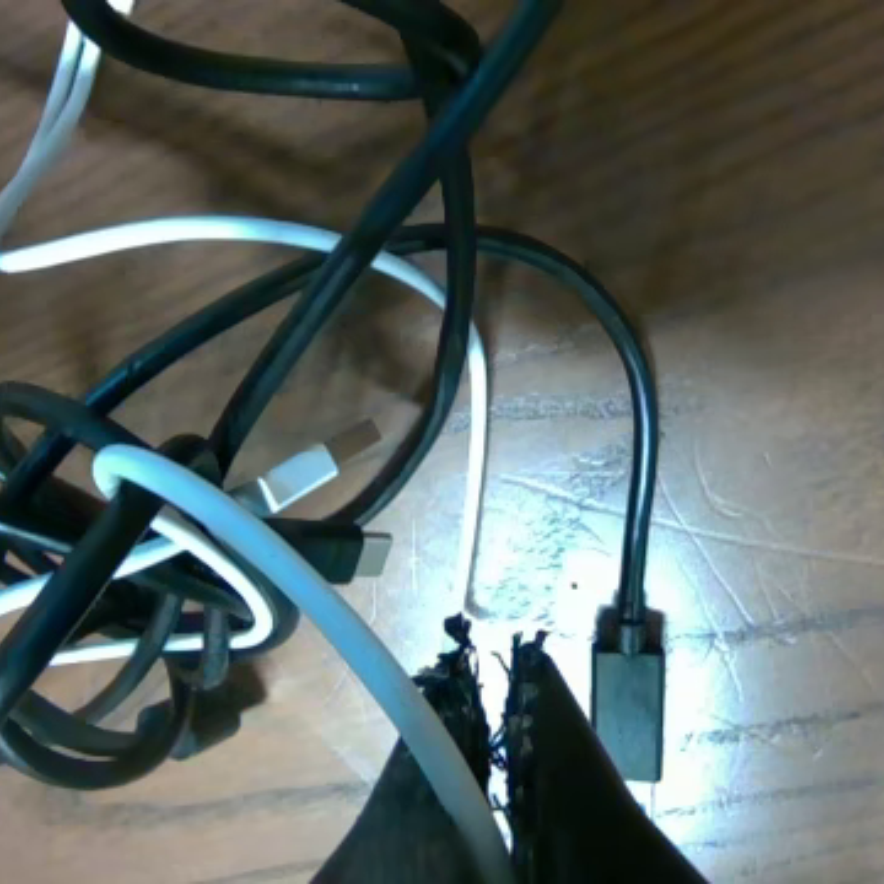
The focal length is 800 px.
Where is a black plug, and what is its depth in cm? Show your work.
Pixel: (629, 642)
Endpoints: (593, 693), (664, 693)
Span in the image = 664 - 593 = 71 px
Real span: about 1.5 cm
Depth = focal length * real span / span in the image = 800 * 1.5 / 71 = 16.9 cm
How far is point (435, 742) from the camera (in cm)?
7.4
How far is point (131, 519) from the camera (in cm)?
9.3
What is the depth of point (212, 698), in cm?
19.1
